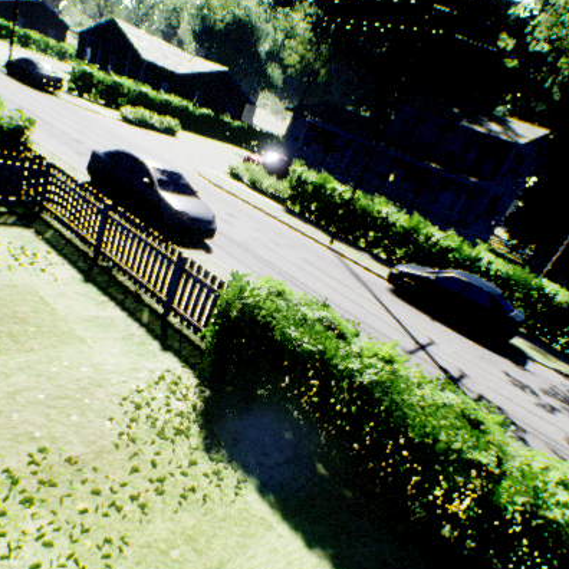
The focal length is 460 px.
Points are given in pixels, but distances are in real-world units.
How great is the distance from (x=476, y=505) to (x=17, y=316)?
691 centimetres

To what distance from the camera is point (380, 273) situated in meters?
19.8

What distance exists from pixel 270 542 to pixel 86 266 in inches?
273

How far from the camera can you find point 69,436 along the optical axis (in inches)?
199

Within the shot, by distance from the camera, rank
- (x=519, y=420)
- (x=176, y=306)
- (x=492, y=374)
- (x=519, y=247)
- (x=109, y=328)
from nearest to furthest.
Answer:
(x=109, y=328)
(x=176, y=306)
(x=519, y=420)
(x=492, y=374)
(x=519, y=247)

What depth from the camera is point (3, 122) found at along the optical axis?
1118cm

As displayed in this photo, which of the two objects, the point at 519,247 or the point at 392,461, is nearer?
the point at 392,461

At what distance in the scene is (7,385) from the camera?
5393 millimetres

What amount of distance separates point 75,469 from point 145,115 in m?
34.2

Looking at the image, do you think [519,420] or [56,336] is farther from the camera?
[519,420]

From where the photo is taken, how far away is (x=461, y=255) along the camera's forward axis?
68.3 feet

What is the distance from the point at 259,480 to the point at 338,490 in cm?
119

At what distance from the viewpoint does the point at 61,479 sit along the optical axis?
4463 mm

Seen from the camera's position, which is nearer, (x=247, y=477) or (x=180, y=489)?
(x=180, y=489)

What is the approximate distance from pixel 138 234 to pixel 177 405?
412cm

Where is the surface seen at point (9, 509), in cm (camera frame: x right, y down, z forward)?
(-260, 212, 393)

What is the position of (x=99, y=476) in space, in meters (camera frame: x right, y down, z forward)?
(-2.04, 2.11, 4.70)

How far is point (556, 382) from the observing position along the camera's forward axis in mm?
15283

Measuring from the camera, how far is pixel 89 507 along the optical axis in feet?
14.1

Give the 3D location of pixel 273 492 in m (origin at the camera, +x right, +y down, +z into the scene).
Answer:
(-0.15, 2.64, 5.57)

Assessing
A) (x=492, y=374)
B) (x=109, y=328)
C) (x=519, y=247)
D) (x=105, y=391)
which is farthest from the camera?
(x=519, y=247)

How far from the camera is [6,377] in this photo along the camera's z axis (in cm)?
552

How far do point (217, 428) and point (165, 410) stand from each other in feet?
2.55
